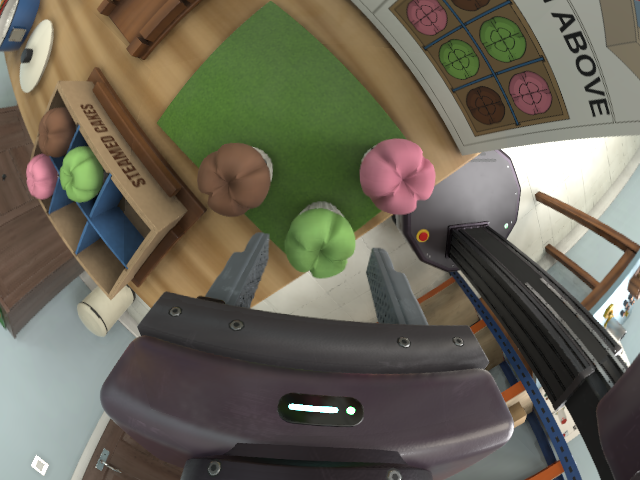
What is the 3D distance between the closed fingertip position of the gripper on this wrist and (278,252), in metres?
0.084

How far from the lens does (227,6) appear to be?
0.139 meters

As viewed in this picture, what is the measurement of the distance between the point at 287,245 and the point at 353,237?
0.045 meters

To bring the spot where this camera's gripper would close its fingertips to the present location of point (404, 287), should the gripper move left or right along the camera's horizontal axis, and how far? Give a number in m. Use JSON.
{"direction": "right", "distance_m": 0.043}

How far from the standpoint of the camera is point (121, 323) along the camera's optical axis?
1307 millimetres

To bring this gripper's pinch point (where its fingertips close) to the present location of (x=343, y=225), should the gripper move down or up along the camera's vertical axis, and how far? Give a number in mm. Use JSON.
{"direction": "up", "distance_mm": 19}

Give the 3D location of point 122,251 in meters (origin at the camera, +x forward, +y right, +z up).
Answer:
(0.188, -0.190, -0.011)

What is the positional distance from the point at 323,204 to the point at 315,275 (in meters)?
0.058

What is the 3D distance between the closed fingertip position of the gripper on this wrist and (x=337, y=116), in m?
0.109

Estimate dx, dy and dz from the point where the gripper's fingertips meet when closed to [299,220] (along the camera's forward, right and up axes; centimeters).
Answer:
(0.1, -1.3, 2.2)

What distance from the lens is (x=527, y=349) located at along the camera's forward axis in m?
0.378

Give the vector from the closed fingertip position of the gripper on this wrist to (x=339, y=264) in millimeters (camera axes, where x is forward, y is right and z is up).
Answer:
(5, 14, -7)

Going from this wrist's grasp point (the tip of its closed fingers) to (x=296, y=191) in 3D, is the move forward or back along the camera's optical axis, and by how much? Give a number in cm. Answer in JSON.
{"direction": "forward", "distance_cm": 4.5}

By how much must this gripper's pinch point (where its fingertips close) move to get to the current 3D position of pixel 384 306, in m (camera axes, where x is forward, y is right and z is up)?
(-0.047, 0.032, -0.023)

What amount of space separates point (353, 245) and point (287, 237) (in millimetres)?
46

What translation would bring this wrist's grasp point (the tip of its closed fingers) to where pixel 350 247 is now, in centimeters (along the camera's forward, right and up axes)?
(0.2, 2.1, 0.4)

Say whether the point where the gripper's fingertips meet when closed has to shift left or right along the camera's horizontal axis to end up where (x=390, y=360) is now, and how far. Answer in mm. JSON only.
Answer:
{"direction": "right", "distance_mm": 20}

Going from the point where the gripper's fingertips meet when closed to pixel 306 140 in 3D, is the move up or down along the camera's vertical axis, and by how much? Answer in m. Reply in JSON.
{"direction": "up", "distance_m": 0.089}

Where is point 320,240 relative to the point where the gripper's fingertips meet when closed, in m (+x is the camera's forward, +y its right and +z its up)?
(-0.004, 0.001, 0.009)

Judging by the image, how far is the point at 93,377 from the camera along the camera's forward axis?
90.3cm
